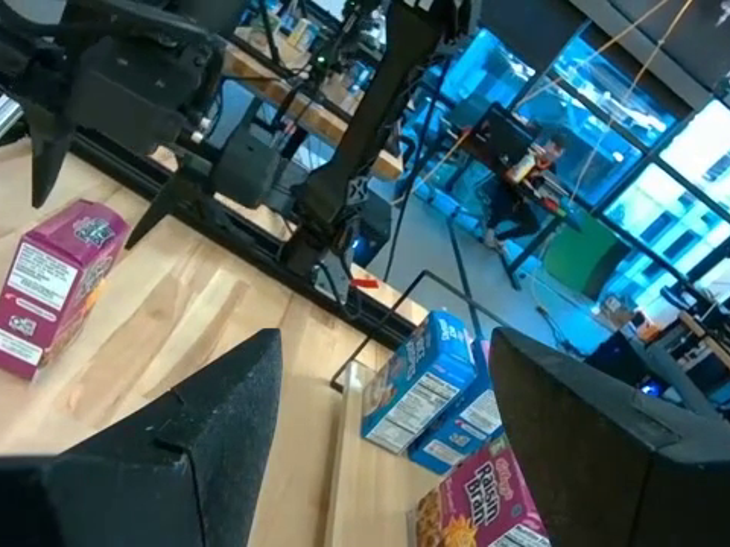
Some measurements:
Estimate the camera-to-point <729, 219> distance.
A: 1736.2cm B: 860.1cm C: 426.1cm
C: 426.1cm
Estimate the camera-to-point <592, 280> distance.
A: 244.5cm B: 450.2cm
B: 450.2cm
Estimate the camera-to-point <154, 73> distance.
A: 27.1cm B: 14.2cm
A: 27.1cm
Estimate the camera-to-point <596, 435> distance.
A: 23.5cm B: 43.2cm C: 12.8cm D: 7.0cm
D: 7.0cm
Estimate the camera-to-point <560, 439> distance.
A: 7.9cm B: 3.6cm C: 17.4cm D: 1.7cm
A: 7.9cm
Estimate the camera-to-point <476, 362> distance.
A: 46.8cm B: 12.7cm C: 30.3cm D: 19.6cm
A: 46.8cm
